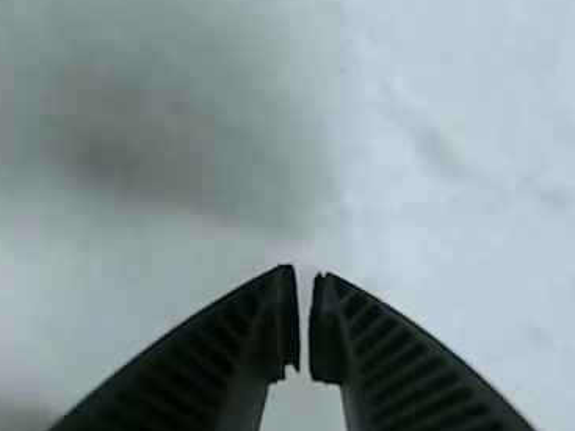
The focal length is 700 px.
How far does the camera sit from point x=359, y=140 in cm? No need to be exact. 13cm
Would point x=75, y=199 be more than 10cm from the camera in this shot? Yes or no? Yes
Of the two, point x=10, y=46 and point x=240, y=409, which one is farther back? Point x=10, y=46
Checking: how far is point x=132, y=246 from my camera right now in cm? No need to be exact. 15cm
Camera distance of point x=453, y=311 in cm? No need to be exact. 14cm
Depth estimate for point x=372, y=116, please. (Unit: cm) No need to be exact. 12cm
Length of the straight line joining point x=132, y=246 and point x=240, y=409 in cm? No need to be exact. 5cm
